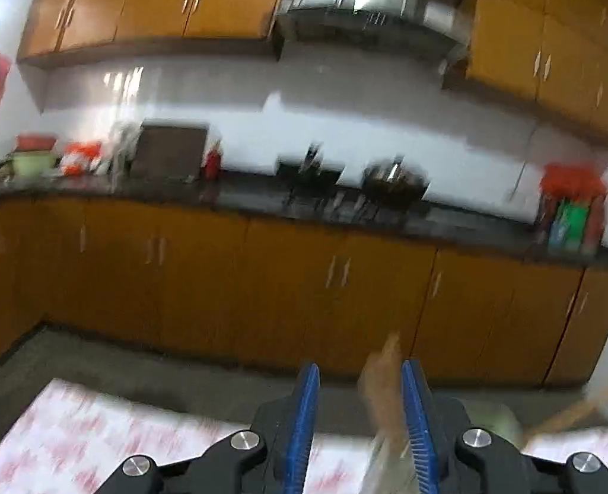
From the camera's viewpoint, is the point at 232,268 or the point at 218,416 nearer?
the point at 218,416

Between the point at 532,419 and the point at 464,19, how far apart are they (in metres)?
2.037

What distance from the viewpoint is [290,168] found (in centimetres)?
155.3

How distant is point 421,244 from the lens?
1410mm

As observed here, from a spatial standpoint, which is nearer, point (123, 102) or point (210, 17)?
point (210, 17)

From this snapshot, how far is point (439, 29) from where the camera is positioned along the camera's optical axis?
4.287 ft

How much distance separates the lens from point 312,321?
150.5 centimetres

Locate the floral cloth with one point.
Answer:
(66, 462)

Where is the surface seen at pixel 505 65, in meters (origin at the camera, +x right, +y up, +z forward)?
(0.903, 0.889, 1.386)

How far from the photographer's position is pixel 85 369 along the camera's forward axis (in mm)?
1388

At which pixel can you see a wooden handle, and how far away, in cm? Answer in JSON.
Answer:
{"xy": [384, 391], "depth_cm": 20.3}

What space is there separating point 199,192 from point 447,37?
1268 mm

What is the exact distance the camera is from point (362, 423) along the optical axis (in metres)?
1.332

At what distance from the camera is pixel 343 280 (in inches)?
57.36

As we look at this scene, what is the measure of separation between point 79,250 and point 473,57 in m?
2.004

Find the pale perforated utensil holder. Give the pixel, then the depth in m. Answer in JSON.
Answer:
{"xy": [392, 486], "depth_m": 0.260}

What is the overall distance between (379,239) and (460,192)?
793 mm

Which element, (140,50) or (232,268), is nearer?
(232,268)

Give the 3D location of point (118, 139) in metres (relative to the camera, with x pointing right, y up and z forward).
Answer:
(-1.064, 0.613, 1.822)

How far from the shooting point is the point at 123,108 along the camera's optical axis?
189.8 cm
